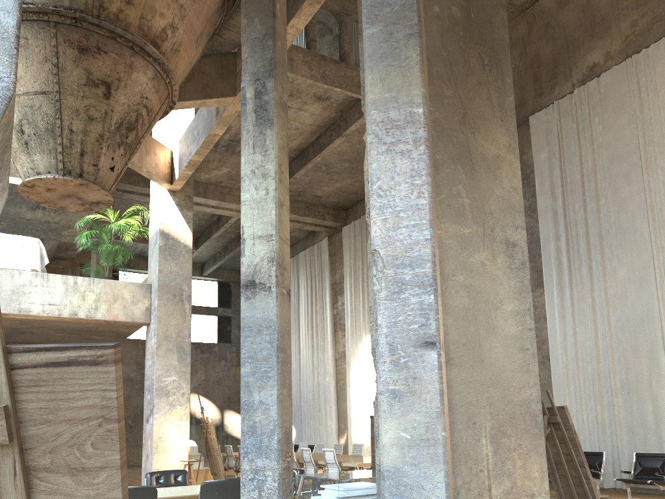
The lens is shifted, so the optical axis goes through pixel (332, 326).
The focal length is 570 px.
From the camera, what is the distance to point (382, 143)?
306cm

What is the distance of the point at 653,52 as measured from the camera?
11208 mm

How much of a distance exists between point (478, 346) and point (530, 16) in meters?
13.5

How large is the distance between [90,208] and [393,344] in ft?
13.7

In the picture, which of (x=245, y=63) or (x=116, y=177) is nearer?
(x=245, y=63)

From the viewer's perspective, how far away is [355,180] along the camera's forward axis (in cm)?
1873

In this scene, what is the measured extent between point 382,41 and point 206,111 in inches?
238

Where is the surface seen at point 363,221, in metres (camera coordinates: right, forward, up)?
(1.10, 19.86, 3.65)

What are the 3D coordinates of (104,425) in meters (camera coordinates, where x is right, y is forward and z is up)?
(-0.29, 0.73, -0.13)

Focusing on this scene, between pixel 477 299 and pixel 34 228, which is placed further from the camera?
pixel 34 228

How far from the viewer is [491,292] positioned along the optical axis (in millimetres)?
4159

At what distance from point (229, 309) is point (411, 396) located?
86.2 ft

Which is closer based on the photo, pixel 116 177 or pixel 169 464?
pixel 116 177

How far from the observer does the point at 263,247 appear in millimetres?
4580

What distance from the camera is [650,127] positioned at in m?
11.1

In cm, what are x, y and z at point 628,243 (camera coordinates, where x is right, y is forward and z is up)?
(590, 1139, 165)

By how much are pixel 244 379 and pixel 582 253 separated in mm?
10182

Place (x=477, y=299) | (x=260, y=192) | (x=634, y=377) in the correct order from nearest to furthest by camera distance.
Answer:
(x=477, y=299) → (x=260, y=192) → (x=634, y=377)

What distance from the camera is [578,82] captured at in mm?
12865

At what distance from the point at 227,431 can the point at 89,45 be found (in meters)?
23.8

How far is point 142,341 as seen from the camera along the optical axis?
26.0 m

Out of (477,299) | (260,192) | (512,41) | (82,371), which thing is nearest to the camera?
(82,371)

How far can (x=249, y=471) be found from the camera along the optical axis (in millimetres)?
4311
